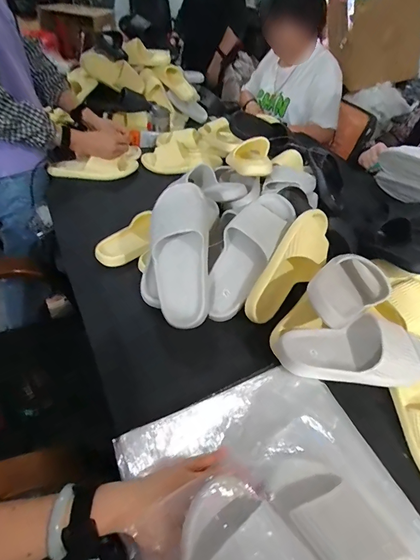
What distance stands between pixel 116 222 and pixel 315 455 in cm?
86.3

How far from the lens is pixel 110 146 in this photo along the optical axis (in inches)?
39.86

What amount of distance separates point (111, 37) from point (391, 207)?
137.2cm

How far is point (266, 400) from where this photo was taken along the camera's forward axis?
506 mm

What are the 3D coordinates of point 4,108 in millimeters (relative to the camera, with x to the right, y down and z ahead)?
(-486, -405, 824)

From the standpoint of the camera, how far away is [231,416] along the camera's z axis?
0.490 m

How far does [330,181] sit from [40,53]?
3.020 ft

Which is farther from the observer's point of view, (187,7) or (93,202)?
(187,7)

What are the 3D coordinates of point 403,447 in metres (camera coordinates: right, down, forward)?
(0.288, 0.249, 0.519)

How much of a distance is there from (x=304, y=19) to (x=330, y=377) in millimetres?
1454

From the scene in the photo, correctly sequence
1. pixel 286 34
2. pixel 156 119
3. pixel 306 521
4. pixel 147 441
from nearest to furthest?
pixel 306 521 → pixel 147 441 → pixel 156 119 → pixel 286 34

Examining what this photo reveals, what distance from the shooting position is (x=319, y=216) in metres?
0.671

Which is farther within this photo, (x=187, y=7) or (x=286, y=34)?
(x=187, y=7)

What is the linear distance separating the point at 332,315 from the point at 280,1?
1343mm

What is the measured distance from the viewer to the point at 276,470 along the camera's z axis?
0.438 metres

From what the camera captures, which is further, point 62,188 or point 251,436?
point 62,188

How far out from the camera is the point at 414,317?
64.2cm

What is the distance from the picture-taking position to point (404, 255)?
2.317 feet

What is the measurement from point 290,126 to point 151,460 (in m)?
1.424

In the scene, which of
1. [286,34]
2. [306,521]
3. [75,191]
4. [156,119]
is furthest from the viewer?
[286,34]

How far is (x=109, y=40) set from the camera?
1.497 meters

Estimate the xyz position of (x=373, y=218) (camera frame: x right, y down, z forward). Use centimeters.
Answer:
(40.7, -15.3, 86.7)

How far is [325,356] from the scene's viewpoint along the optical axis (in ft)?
1.816
